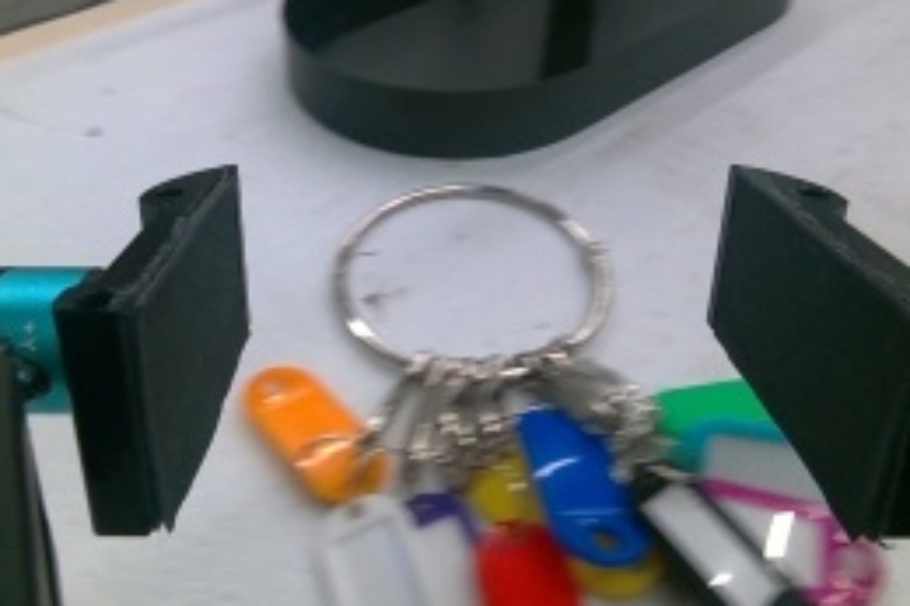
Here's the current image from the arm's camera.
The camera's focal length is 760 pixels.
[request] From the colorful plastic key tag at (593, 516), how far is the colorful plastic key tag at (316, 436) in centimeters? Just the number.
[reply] 6.9
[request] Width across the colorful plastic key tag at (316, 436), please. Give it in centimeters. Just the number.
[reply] 2.1
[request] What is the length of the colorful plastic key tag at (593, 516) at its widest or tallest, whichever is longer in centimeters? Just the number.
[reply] 4.0
